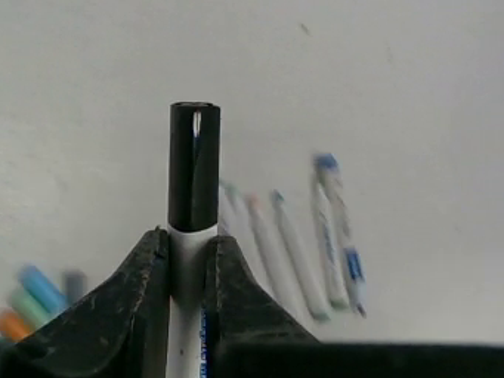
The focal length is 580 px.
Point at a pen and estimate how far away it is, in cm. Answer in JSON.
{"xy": [328, 169], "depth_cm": 49.4}
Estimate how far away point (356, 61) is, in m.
0.527
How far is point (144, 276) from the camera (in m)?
0.110
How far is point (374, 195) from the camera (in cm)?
52.6
